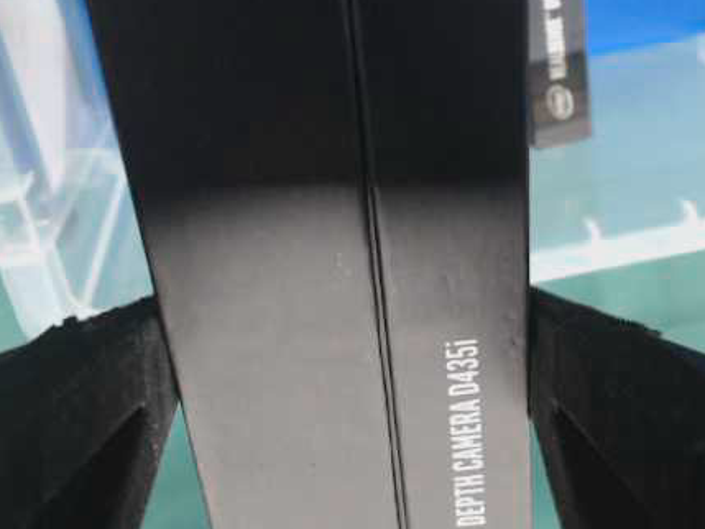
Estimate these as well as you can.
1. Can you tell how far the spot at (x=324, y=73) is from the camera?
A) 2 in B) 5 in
B
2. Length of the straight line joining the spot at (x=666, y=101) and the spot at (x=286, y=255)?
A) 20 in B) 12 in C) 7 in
B
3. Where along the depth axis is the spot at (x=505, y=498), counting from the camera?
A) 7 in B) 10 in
A
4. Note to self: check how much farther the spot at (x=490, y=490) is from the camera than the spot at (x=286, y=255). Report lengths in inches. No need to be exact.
1 in.
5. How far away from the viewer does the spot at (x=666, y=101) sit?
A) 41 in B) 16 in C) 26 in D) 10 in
B
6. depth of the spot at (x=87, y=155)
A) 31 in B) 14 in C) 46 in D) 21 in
B
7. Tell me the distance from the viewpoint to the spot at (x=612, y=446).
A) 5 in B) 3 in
A
